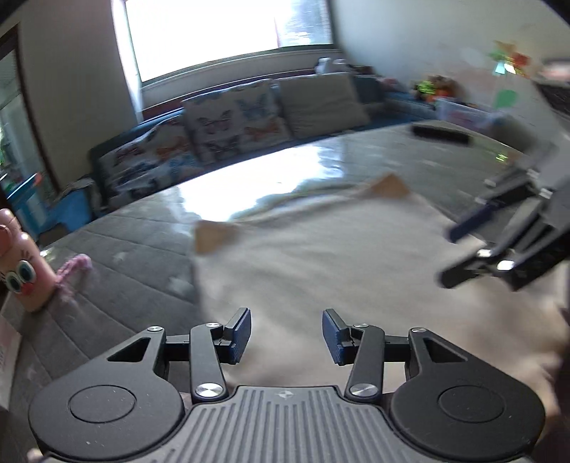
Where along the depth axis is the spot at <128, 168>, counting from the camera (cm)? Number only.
134.5

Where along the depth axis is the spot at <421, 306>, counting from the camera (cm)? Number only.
19.4

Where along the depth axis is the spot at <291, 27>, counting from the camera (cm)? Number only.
203.2

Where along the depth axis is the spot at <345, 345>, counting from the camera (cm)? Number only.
9.8

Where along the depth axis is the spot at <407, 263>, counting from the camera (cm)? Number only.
23.7

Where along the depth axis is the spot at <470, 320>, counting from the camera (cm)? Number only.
16.5

